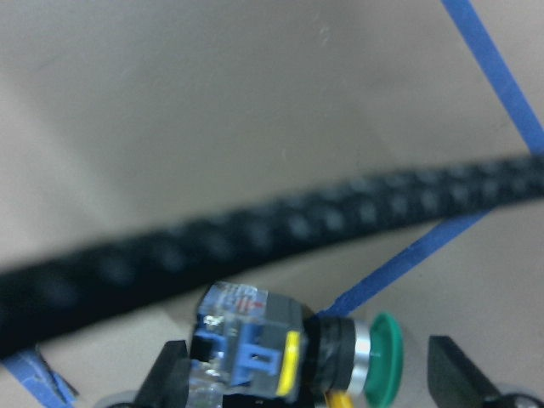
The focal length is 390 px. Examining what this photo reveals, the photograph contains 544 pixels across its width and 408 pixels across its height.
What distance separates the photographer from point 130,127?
161 mm

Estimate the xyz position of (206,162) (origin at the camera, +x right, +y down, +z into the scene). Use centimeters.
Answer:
(-2.9, -1.8, 16.6)

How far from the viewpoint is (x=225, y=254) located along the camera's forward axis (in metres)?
0.172

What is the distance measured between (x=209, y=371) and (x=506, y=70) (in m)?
0.174

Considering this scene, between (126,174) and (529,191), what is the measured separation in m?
0.179

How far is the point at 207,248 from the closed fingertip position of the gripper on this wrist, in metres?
0.058

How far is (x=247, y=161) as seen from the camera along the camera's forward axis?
16.7 cm

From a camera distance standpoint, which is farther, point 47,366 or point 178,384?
point 47,366

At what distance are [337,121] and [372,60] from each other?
29 millimetres

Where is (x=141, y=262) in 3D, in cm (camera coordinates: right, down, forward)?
(-5.7, 2.4, 16.8)

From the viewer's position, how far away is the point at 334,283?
0.180 meters

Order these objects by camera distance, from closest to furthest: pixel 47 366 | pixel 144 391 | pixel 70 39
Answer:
pixel 144 391, pixel 70 39, pixel 47 366

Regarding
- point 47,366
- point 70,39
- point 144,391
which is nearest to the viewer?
point 144,391

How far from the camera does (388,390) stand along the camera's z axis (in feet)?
0.479

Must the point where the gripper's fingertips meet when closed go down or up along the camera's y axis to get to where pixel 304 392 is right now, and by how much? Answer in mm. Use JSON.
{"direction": "down", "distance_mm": 19}

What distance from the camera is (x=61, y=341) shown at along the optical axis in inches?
6.82

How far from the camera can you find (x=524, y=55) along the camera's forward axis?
0.169 metres

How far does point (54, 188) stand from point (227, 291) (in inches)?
3.27

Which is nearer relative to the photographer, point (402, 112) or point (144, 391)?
point (144, 391)

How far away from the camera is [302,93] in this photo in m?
0.164

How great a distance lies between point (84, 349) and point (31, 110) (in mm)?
104

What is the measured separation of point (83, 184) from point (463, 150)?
0.164 m

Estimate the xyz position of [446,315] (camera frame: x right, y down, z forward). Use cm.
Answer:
(8.2, 5.2, 18.8)

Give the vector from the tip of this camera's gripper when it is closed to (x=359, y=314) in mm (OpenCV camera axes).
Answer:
(27, -7, 23)

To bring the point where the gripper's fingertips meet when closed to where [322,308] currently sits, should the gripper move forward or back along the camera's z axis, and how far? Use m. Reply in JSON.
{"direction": "forward", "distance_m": 0.021}

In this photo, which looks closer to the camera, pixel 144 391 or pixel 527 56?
pixel 144 391

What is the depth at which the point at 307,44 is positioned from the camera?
0.161 metres
